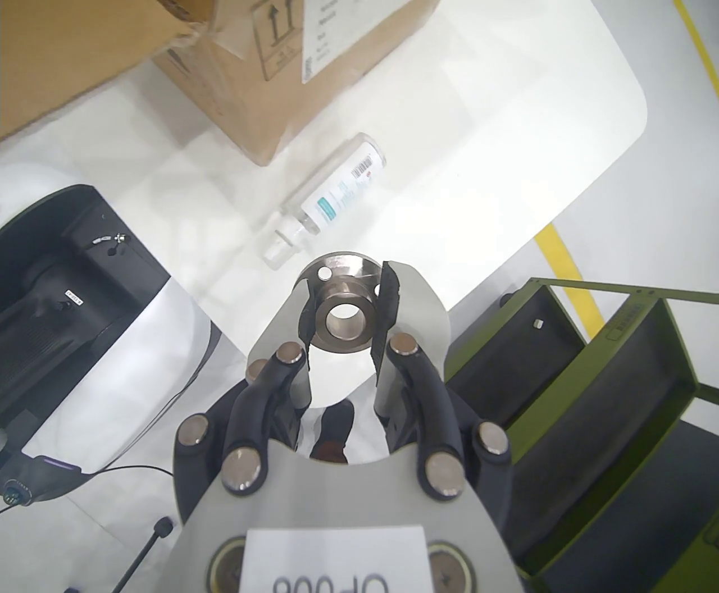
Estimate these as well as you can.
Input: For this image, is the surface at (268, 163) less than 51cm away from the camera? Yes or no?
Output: yes
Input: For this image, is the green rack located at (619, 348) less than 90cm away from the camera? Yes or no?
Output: yes
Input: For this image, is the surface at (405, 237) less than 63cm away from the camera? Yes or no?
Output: yes
